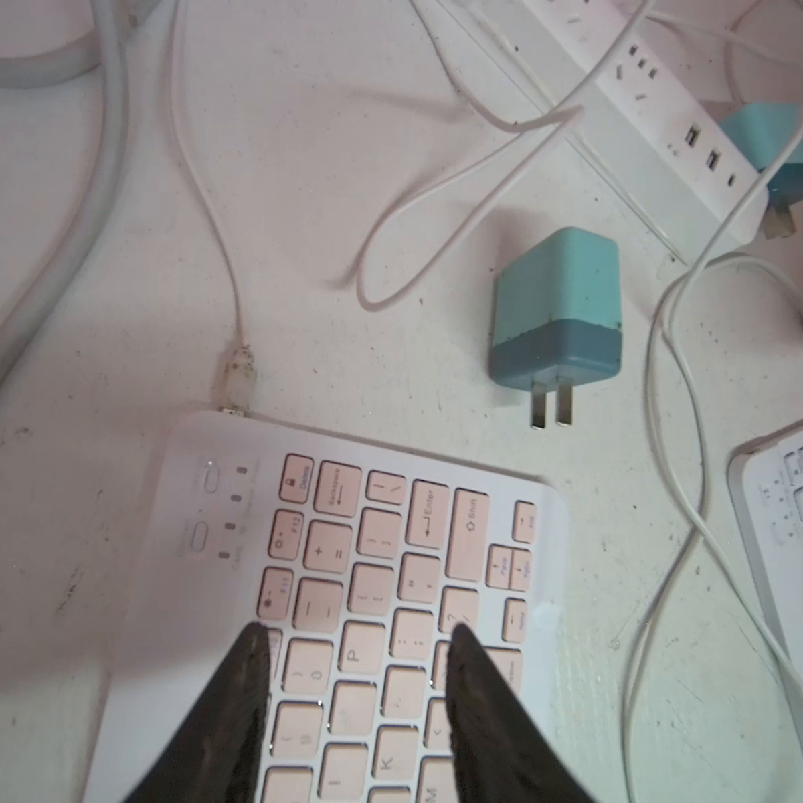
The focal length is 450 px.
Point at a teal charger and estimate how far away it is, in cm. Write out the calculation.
Pixel: (557, 302)
Edge pixels: (493, 323), (621, 331)
Size in the image = √((621 - 493)² + (331 - 323)²) = 128 px
Real size ≈ 4.4 cm
Depth = focal length · real size / size in the image = 450 · 4.4 / 128 = 15.5 cm
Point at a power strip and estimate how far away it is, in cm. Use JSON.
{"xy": [651, 140], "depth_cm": 18.9}
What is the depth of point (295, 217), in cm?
16.1
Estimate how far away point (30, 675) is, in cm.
12.1
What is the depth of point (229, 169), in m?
0.16
